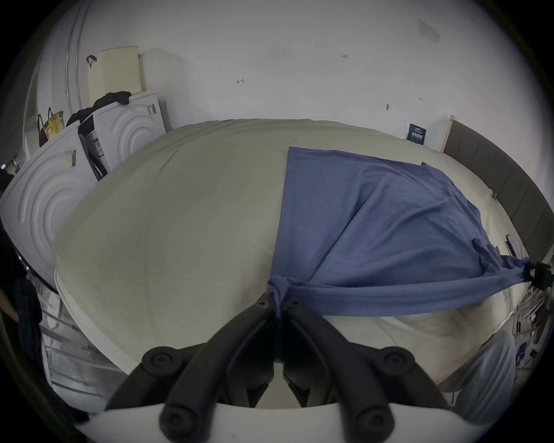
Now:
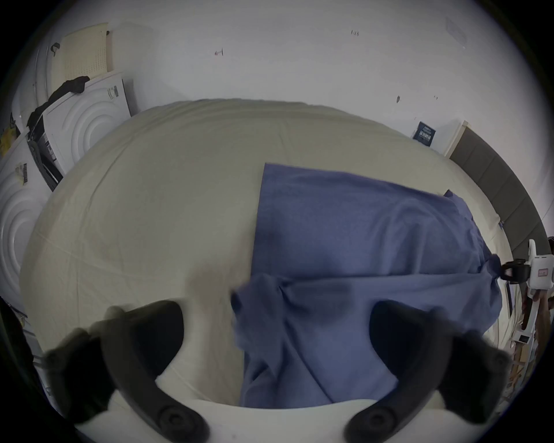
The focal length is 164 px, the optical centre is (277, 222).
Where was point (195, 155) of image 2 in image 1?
[243, 149]
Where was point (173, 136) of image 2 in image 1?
[220, 140]
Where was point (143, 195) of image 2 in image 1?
[212, 166]
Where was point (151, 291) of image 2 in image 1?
[229, 199]
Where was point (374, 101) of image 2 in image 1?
[367, 111]
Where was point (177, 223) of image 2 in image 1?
[242, 174]
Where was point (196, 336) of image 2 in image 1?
[259, 212]
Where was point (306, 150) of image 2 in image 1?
[313, 145]
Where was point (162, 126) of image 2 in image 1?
[205, 135]
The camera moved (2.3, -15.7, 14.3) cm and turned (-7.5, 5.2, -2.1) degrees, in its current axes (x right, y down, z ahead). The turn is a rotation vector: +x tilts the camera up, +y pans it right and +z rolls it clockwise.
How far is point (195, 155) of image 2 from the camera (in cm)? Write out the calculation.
Match in image 1: (243, 149)
Lens distortion: too large to triangulate
Depth by eye ~ 27.6 cm
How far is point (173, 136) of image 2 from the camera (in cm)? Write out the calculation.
Match in image 1: (220, 140)
Lens distortion: too large to triangulate
Depth by eye ~ 33.2 cm
